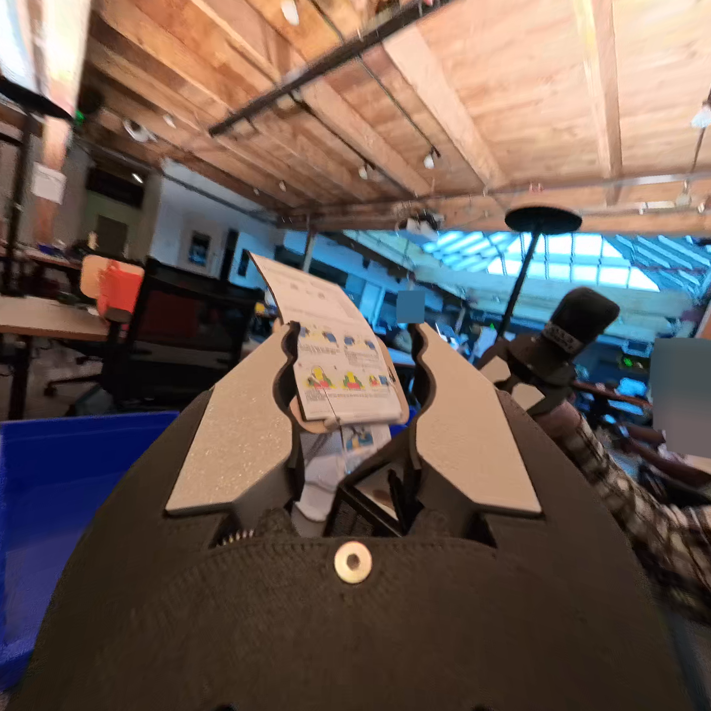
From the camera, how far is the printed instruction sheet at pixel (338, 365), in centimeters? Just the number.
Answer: 60.8
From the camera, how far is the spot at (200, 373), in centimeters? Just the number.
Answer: 142.7
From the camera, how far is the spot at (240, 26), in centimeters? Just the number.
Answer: 264.7
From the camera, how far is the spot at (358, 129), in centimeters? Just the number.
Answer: 373.5
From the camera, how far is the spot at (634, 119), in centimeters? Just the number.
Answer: 272.2
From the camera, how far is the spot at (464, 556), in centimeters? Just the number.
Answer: 5.0
